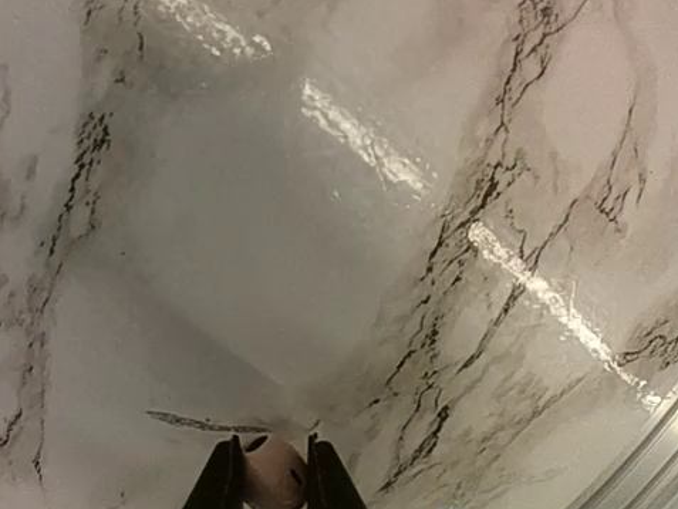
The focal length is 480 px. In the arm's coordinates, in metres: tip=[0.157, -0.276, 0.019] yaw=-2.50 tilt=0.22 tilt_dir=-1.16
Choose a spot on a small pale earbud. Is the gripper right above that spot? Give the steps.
Small pale earbud: pixel (276, 467)
Spot straight below the gripper: (275, 462)
Error right in the picture ≈ 0.000 m
Error up in the picture ≈ 0.004 m
Picture right, in the arm's axes = (cos(yaw), sin(yaw)) = (cos(-2.50), sin(-2.50)) = (-0.801, -0.598)
Picture up, in the arm's axes = (-sin(yaw), cos(yaw)) = (0.598, -0.801)
Move = error right * picture right + error up * picture up = 0.000 * (-0.801, -0.598) + 0.004 * (0.598, -0.801) = (0.002, -0.003) m
Target = tip + move = (0.157, -0.276) + (0.002, -0.003) = (0.159, -0.279) m
Length of the move = sqrt(0.002^2 + (-0.003)^2) = 0.004 m
Lined up (within 0.02 m)? 0.004 < 0.02, so yes
